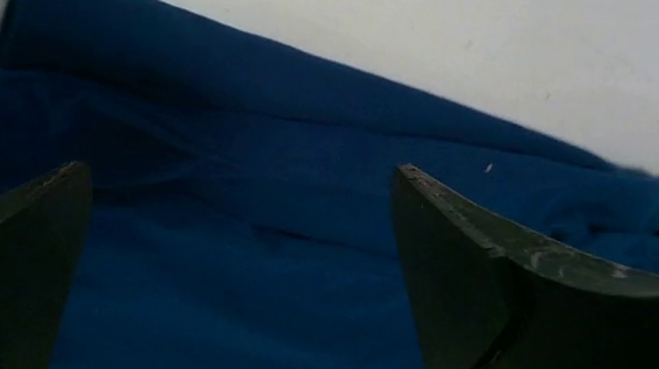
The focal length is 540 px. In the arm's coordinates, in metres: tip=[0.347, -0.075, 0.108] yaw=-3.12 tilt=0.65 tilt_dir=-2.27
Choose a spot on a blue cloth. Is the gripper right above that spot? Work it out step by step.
Blue cloth: at (242, 151)
Where the gripper would land: (146, 75)
Offset right in the image ≈ 0.042 m
Offset up in the image ≈ -0.044 m
Image right, in the arm's axes = (cos(yaw), sin(yaw)) = (cos(-3.12), sin(-3.12)) = (-1.000, -0.022)
Image up, in the arm's axes = (-sin(yaw), cos(yaw)) = (0.022, -1.000)
Move = offset right · image right + offset up · image up = 0.042 · (-1.000, -0.022) + (-0.044) · (0.022, -1.000) = (-0.043, 0.043) m
New position = tip + move = (0.347, -0.075) + (-0.043, 0.043) = (0.304, -0.032) m
Distance to move = √((-0.043)² + 0.043²) = 0.061 m
Lined up (within 0.02 m)? 0.061 ≥ 0.02, so no
